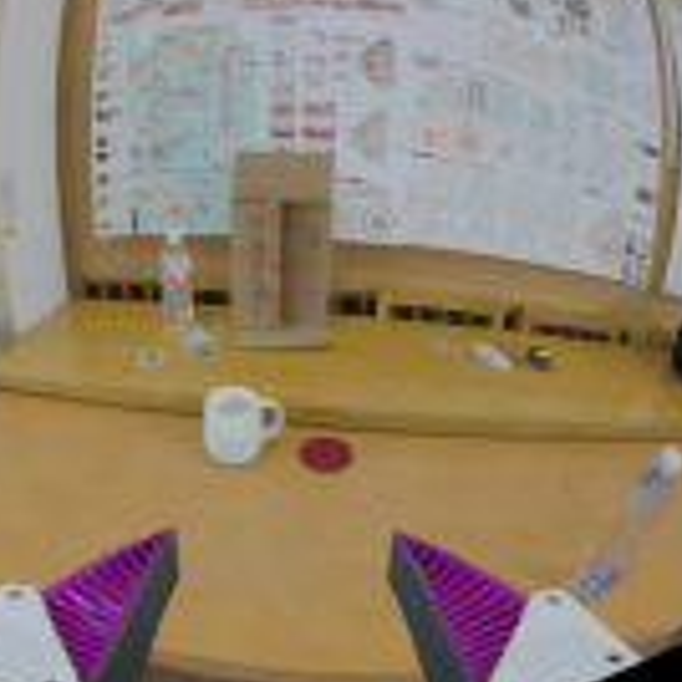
Say the depth of the white mug near column 241, row 424. I need it in centimeters. Return JSON. -> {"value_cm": 62.2}
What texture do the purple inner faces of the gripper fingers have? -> Parallel ridges
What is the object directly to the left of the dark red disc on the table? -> A white mug
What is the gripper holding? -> Nothing
How far are the white mug near column 241, row 424 and the spot near column 282, row 251 from each other? I need it in centimeters. Return JSON. -> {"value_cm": 49.1}
does the camera sit more than 170 centimeters from the small bottle near column 180, row 292
Return JSON. -> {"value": false}
